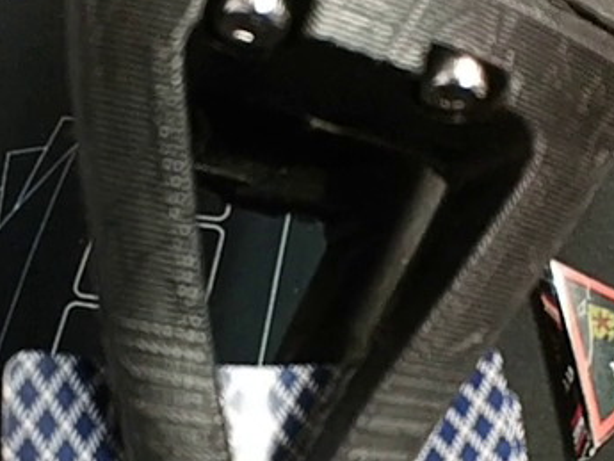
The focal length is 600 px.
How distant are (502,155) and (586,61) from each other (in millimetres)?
14

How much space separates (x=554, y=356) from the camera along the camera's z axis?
7.15 inches

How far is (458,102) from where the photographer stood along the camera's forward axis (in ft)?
0.186

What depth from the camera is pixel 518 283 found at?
6.1 cm

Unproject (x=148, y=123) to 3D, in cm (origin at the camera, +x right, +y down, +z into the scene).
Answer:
(-1.3, -0.9, 4.9)

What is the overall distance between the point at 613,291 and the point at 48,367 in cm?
18.1

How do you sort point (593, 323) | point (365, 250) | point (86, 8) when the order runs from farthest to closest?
1. point (593, 323)
2. point (365, 250)
3. point (86, 8)

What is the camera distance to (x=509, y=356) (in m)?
0.181

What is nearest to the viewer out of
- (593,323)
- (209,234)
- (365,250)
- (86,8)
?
(86,8)

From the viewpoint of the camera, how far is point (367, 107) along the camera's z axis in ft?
0.205

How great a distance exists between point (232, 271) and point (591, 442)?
12.6 cm

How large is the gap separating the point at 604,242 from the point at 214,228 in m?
0.142

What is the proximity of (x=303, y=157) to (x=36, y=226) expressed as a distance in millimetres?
139

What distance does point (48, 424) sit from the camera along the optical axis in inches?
2.18

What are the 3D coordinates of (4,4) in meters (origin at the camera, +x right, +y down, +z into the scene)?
(-0.154, -0.121, 0.270)

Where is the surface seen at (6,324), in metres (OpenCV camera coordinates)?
(-0.100, 0.029, 0.179)

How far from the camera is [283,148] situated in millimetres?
99

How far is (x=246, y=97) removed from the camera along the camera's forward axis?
0.064 m

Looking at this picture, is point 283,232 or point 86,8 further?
point 283,232

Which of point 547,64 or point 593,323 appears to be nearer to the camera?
point 547,64

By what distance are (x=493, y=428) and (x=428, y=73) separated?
4.1 cm

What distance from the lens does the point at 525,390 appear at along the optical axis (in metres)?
0.175

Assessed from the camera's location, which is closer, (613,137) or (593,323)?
(613,137)
